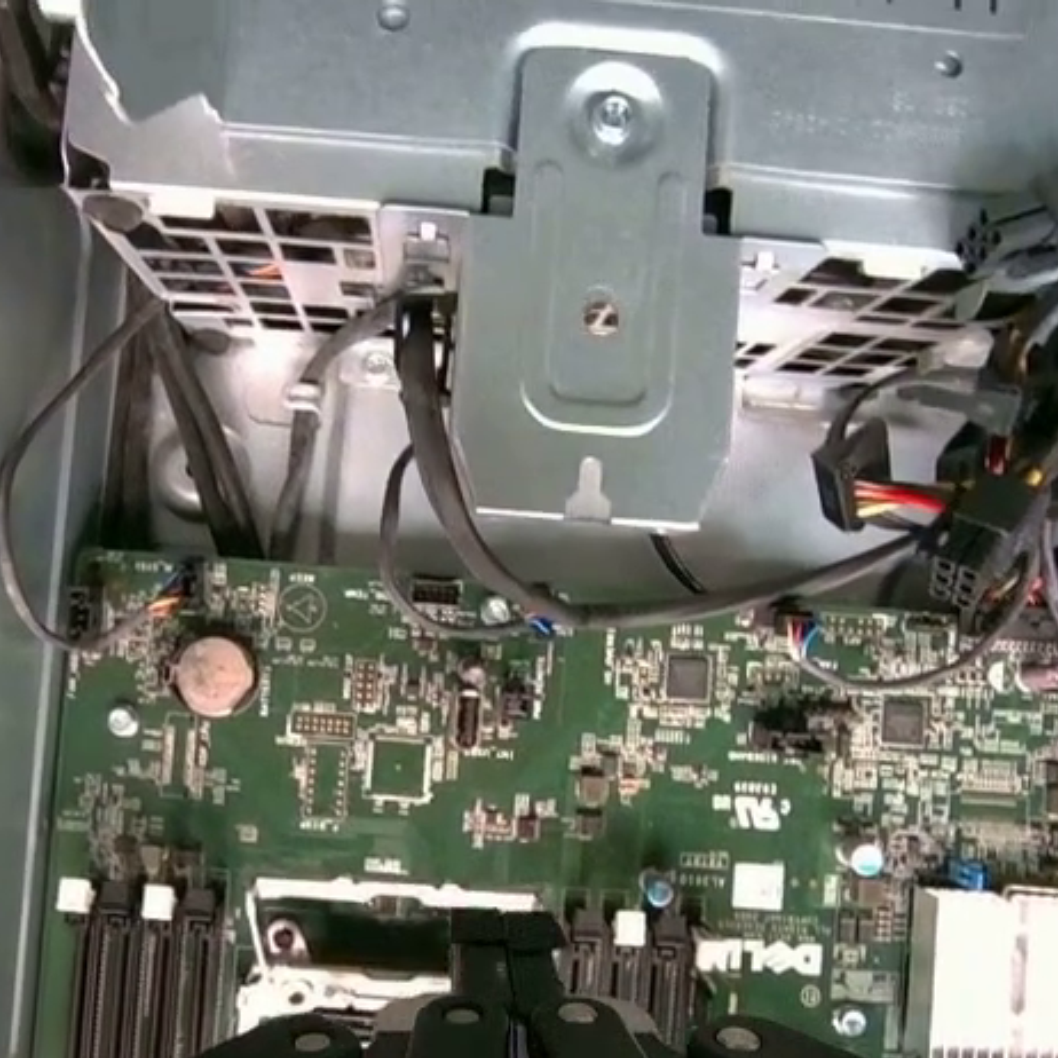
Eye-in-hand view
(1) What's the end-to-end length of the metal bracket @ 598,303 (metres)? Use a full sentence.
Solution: The object referred to as the metal bracket @ 598,303 is roughly 0.082 m long.
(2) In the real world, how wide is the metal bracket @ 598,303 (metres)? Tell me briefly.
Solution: For the metal bracket @ 598,303, the width is 0.048 m.
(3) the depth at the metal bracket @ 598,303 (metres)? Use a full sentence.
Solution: The picture puts the metal bracket @ 598,303 at a depth of 0.158 m.
